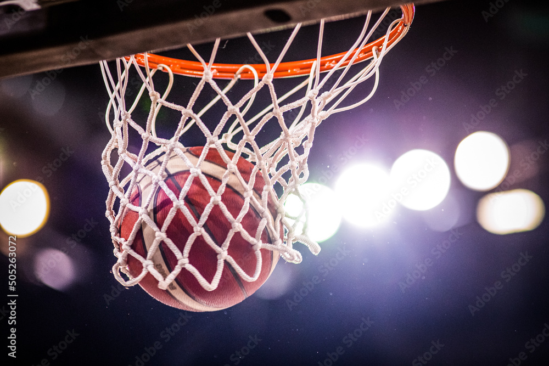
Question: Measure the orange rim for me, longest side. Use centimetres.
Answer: about 49.9 centimetres

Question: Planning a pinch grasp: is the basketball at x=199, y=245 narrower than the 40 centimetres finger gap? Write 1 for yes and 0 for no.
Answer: 1

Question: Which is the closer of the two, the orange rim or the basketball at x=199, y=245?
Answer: the basketball

